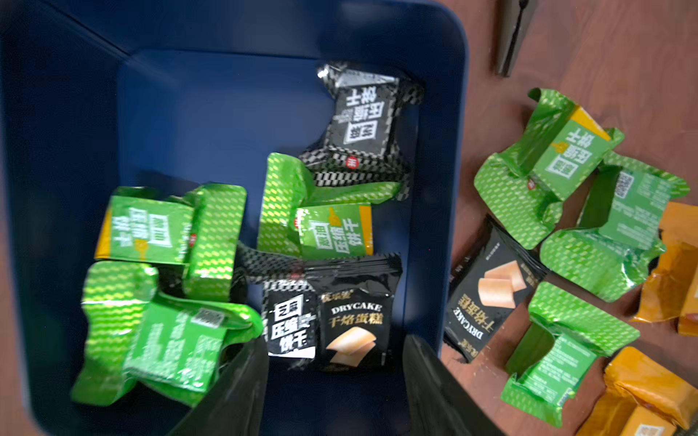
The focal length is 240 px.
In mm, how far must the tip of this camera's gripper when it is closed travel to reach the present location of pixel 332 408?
59

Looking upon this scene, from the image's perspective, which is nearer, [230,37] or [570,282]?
[230,37]

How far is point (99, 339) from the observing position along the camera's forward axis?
5.11 inches

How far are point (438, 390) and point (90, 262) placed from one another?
0.624 ft

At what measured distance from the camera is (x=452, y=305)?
6.03 inches

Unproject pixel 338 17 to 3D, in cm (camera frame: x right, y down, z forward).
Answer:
(-0.1, -8.1, 10.7)

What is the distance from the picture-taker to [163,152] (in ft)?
0.493

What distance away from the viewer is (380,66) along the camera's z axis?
0.137 m

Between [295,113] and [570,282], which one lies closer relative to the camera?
[295,113]

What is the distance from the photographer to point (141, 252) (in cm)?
13.1

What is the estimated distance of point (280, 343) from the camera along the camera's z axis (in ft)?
0.474

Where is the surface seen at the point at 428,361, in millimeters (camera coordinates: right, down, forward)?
(29, 45, 81)

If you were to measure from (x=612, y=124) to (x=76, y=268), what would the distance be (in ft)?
1.124

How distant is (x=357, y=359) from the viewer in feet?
0.484

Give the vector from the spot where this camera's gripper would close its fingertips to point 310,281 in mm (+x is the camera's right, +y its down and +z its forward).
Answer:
(-18, -16, 46)

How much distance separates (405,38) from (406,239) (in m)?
0.103

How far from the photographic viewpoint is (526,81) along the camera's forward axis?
0.158m

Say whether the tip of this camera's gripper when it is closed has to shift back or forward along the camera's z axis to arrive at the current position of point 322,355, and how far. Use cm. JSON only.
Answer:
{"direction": "forward", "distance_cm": 5.1}

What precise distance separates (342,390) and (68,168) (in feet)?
0.623

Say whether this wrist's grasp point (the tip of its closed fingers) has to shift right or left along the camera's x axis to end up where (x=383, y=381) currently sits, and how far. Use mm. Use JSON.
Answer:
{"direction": "right", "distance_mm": 26}

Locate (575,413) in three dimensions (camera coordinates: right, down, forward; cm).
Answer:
(17.7, 13.9, 18.4)

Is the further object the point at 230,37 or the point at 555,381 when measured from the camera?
the point at 555,381

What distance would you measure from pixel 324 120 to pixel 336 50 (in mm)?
35

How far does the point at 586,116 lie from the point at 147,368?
269mm

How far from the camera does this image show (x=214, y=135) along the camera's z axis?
15.0 centimetres
